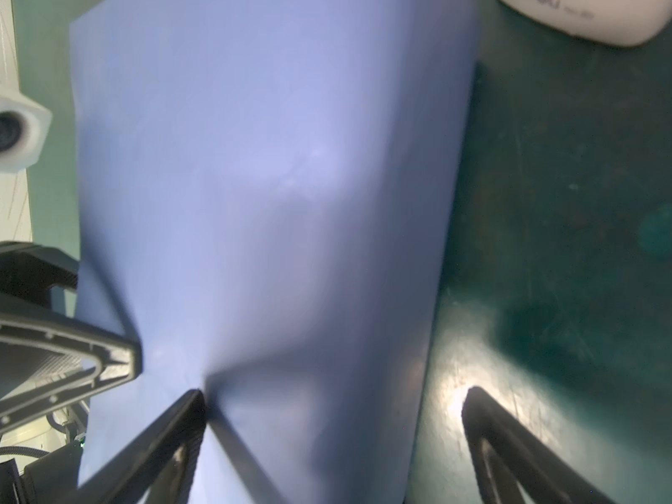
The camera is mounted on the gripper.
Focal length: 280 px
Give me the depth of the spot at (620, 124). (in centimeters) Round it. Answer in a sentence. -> I'd say 9 cm.
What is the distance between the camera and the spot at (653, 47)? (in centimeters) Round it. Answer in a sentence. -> The spot at (653, 47) sits about 9 cm away.
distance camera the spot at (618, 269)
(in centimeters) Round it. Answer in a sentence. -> I'd estimate 10 cm.
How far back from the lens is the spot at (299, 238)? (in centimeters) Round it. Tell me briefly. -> 7 cm or so.
